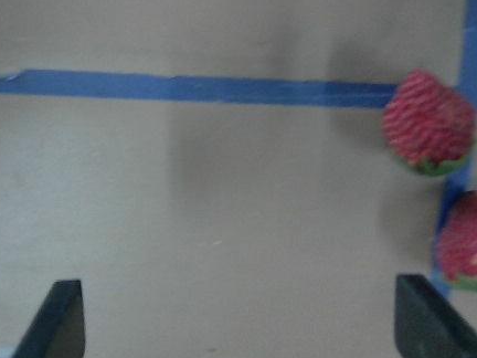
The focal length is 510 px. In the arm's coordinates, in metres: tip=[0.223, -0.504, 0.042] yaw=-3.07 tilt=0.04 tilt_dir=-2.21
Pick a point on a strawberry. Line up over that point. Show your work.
Strawberry: at (430, 119)
Spot straight below the gripper: (225, 240)
Offset right in the image: about 0.069 m
Offset up in the image: about 0.050 m
Image right, in the arm's axes = (cos(yaw), sin(yaw)) = (cos(-3.07), sin(-3.07)) = (-0.997, -0.072)
Image up, in the arm's axes = (-sin(yaw), cos(yaw)) = (0.072, -0.997)
Move = offset right * image right + offset up * image up = 0.069 * (-0.997, -0.072) + 0.050 * (0.072, -0.997) = (-0.065, -0.055) m
Target = tip + move = (0.223, -0.504) + (-0.065, -0.055) = (0.158, -0.559) m
Distance to move = sqrt((-0.065)^2 + (-0.055)^2) = 0.085 m
Lined up already (within 0.02 m)? 0.085 >= 0.02, so no
